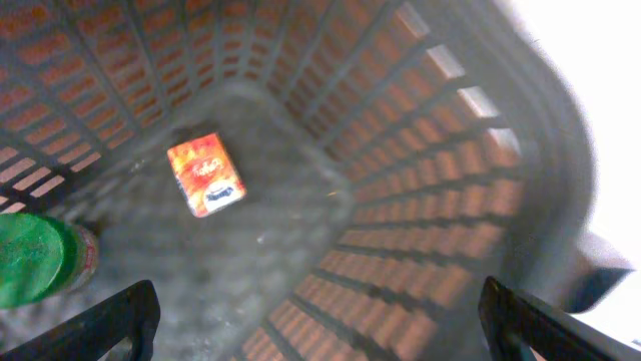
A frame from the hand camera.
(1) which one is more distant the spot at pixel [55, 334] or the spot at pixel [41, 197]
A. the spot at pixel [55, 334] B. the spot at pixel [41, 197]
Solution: B
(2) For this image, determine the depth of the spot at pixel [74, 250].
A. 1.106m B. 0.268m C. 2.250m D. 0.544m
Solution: B
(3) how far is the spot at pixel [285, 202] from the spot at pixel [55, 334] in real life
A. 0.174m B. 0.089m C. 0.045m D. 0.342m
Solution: D
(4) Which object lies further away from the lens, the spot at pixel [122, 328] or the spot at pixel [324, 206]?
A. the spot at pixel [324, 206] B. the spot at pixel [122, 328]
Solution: A
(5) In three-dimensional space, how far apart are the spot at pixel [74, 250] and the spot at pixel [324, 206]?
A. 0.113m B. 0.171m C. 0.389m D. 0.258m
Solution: D
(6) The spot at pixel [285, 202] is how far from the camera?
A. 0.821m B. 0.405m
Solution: B
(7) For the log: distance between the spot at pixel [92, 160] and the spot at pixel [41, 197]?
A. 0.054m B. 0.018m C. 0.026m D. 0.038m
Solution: A
